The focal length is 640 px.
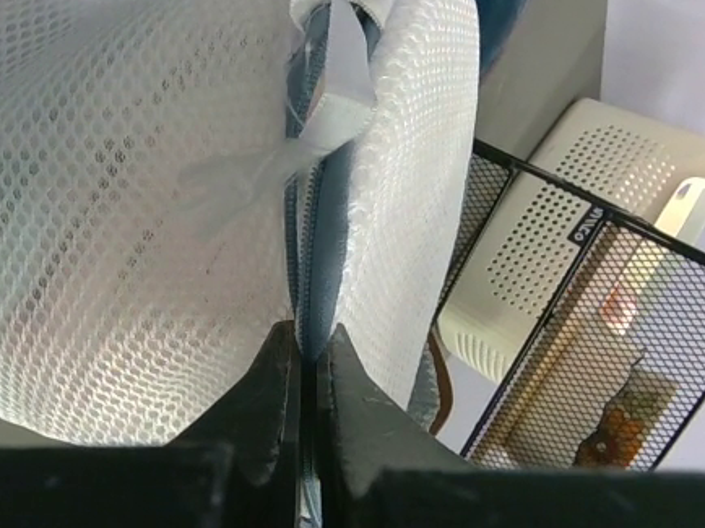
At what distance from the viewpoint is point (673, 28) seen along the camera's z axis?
750mm

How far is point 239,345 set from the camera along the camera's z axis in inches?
5.79

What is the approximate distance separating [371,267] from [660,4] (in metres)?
0.724

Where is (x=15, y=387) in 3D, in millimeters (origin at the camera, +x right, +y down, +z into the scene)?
(-89, 33, 160)

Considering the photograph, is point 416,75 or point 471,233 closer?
point 416,75

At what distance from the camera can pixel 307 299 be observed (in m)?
0.131

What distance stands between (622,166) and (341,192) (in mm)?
679

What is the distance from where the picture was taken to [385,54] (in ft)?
0.477

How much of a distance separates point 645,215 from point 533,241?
0.119 m

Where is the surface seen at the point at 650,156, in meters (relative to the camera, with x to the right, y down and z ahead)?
(0.334, -0.121, 0.733)

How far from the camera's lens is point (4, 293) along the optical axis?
0.150 meters

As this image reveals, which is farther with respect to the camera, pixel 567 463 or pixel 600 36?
pixel 600 36

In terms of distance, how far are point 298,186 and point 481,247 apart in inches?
24.41

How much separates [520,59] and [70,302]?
53.2 centimetres

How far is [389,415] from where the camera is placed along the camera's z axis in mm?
91

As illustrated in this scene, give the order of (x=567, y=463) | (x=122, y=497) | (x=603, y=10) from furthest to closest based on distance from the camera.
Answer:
(x=603, y=10) > (x=567, y=463) > (x=122, y=497)

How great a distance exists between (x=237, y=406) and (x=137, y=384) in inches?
2.89

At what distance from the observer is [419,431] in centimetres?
8.6

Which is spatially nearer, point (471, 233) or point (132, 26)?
point (132, 26)

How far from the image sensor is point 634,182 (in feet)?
2.359

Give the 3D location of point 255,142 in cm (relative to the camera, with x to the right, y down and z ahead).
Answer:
(-2.1, -2.6, 13.5)

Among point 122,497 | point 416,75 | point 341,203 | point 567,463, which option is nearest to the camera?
point 122,497

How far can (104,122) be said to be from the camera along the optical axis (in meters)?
0.137
